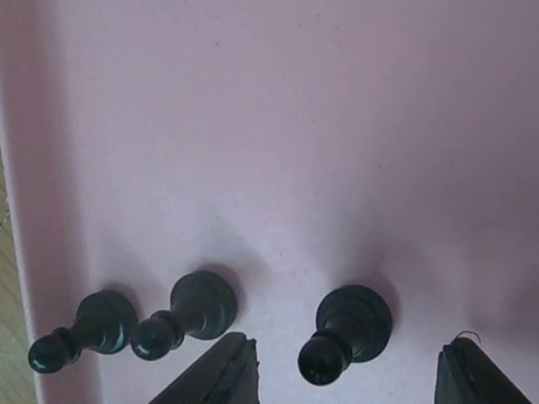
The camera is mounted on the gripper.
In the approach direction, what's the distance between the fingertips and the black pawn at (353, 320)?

Roughly 1.2 cm.

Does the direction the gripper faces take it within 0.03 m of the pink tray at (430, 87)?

nope

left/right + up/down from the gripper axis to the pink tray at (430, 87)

Shift 1.4 cm right and 4.3 cm up.

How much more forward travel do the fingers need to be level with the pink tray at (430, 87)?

Around 2.6 cm forward.

